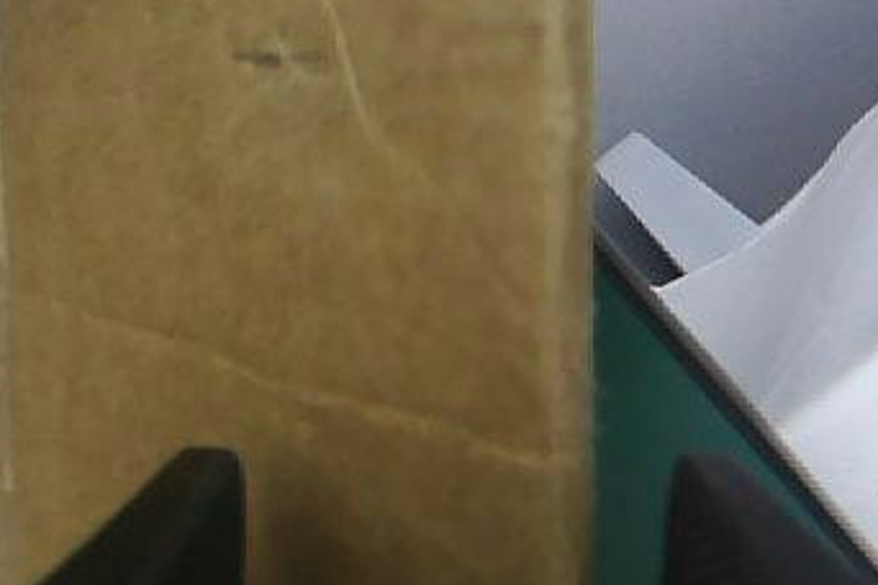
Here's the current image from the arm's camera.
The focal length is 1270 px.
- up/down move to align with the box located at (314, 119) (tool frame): 0.038 m up.
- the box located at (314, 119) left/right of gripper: Left.
